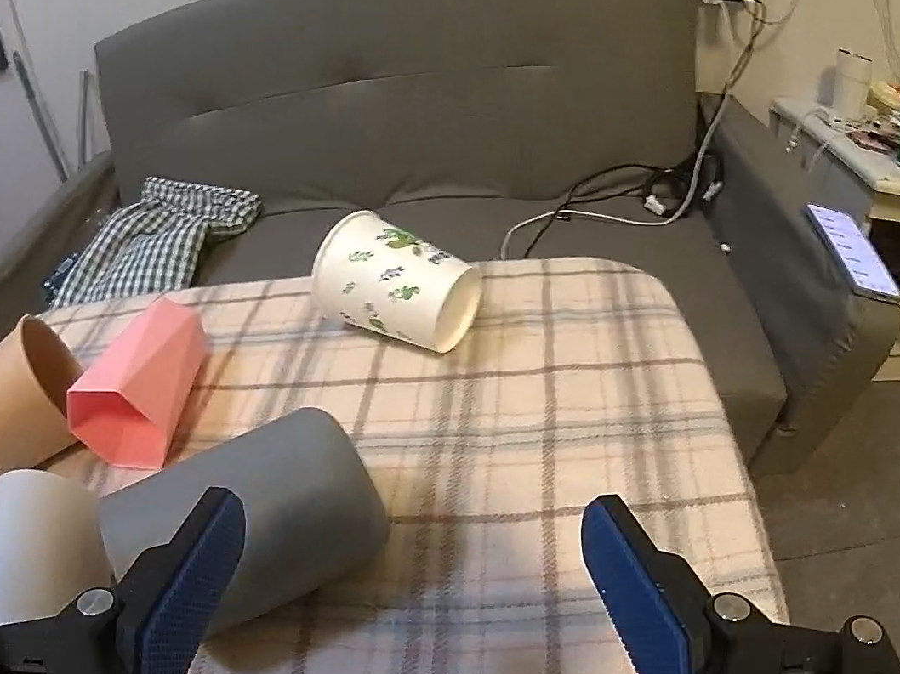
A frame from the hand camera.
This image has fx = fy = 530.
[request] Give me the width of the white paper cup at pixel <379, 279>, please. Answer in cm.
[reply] 5.8 centimeters.
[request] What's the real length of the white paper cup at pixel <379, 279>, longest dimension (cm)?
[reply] 9.8 centimeters.
